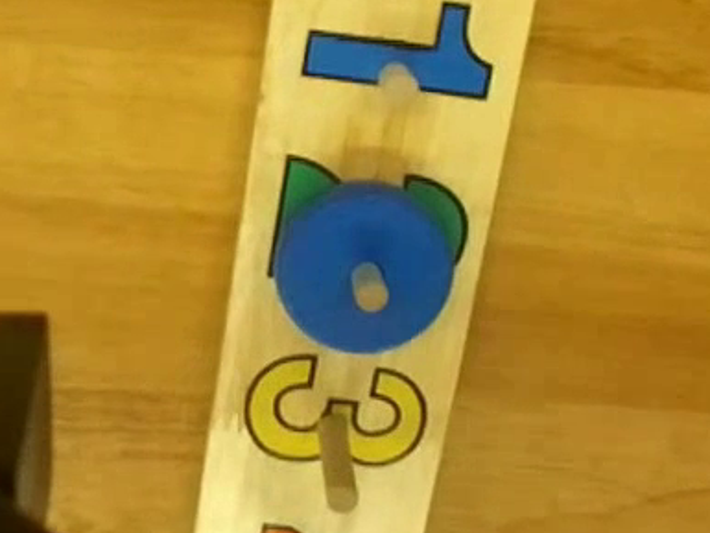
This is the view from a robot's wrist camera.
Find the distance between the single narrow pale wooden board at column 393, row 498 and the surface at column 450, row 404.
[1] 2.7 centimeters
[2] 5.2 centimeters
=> [1]
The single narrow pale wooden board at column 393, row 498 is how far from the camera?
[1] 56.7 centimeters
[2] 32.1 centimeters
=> [2]
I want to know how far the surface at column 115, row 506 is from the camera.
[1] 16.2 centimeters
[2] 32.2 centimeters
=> [2]
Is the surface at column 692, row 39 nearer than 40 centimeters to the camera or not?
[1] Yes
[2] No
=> [1]
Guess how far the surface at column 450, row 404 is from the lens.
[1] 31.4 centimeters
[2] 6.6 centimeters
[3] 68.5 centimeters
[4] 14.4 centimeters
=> [1]
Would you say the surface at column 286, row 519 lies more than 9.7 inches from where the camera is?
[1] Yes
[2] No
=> [1]
